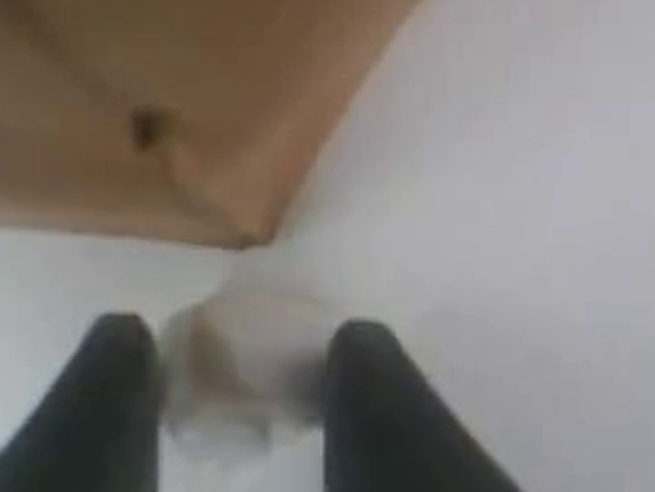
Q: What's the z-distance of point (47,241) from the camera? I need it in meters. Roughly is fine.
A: Looks like 0.13 meters.
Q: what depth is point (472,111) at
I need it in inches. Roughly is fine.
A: Its depth is about 5 inches.
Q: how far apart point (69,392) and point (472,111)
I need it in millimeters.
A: It comes to 59 millimeters.
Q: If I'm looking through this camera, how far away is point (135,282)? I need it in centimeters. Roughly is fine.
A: Roughly 14 centimeters from the viewpoint.
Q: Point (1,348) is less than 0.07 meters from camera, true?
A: No.
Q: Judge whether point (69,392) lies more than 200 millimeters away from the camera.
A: No.
